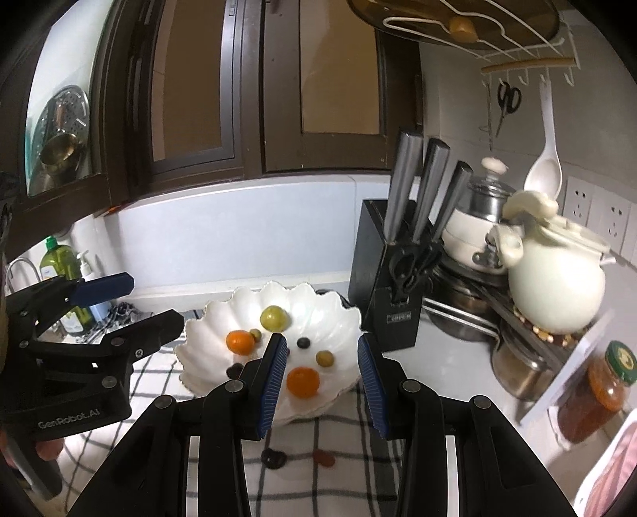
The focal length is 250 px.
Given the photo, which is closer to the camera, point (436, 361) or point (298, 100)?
point (436, 361)

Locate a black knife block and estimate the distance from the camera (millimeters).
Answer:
[378,278], 326 millimeters

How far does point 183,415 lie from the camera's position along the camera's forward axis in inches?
2.51

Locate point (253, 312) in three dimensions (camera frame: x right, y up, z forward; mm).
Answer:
(-128, -72, 439)

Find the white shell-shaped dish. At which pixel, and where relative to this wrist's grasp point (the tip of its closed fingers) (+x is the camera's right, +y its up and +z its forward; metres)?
(223, 318), offset (-0.177, -0.044, 0.278)

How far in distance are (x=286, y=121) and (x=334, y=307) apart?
14.73 inches

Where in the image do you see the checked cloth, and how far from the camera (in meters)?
[339,469], 0.214 meters

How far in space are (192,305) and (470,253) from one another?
1.812ft

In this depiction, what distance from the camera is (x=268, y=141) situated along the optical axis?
0.434 metres

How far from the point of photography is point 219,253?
1.519 ft

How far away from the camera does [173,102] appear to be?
1.354ft

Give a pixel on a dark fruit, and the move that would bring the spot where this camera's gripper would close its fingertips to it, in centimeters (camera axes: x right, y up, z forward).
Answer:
(274, 457), offset (-5.4, -16.7, 8.3)

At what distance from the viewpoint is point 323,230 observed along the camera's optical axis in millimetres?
476

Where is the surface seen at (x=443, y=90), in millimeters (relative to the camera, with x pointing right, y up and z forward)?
(255, 386, 360)

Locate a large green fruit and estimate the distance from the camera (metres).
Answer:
(275, 317), 0.406 metres

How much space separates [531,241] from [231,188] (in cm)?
48.1

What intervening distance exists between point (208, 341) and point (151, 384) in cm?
13.4

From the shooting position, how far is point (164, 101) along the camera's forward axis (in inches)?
15.88

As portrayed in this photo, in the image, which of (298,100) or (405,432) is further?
(298,100)

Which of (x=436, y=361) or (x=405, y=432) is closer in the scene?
(x=405, y=432)

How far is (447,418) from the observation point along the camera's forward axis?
0.065m

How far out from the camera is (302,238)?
477 millimetres
